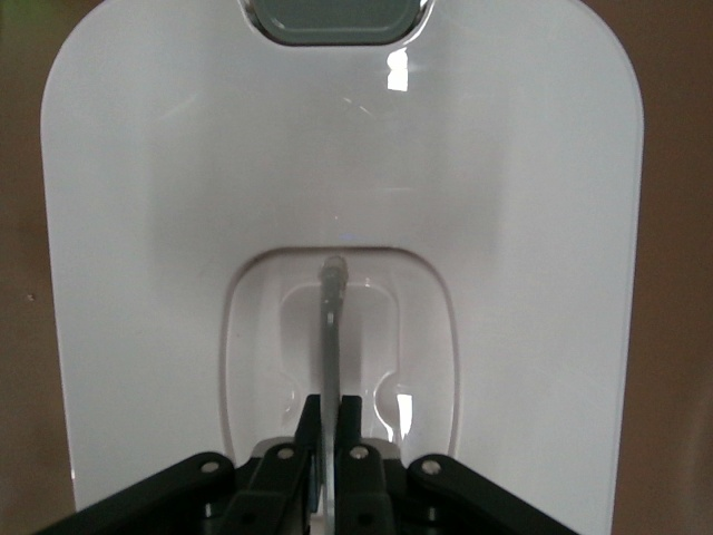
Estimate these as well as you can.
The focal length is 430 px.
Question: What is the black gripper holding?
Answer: A thin grey rod-like object is between the black gripper's fingers.

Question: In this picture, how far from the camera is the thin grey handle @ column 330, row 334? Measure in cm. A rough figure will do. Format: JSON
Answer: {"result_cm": 16}

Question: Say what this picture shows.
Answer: A black gripper with a thin grey rod between its fingers is above a glossy white panel with rounded corners.

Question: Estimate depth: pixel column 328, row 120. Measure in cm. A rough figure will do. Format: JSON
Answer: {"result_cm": 16}

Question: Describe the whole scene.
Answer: A glossy white panel with rounded corners fills most of the view, with a brown surface visible on both sides. The panel has a rounded recessed area in its lower middle and a grey-green rounded part at the top edge. A black gripper reaches in from the bottom with a thin grey rod between its fingers.

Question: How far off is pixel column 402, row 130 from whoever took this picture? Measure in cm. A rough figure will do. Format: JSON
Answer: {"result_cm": 16}

